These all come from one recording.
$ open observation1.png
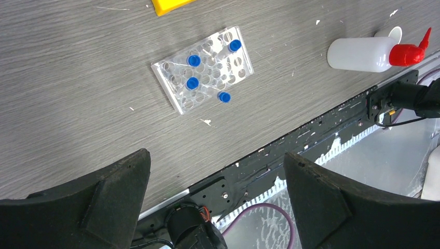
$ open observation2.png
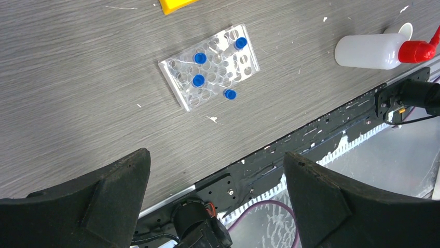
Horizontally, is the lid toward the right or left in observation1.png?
right

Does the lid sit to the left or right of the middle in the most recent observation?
right

